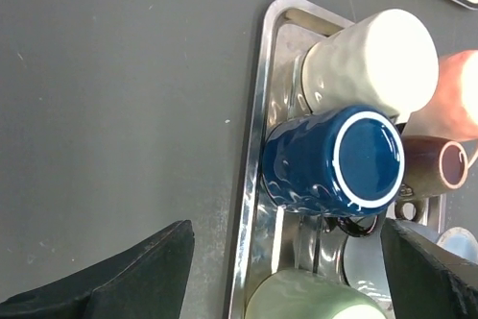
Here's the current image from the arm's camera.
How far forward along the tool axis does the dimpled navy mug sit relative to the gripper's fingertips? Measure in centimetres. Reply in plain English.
About 9.3cm, forward only.

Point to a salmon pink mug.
[461, 94]

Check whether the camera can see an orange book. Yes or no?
No.

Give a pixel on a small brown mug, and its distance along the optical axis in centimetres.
[437, 166], 31.0cm

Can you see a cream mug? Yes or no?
Yes.

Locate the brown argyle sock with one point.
The camera can't see the brown argyle sock from here.

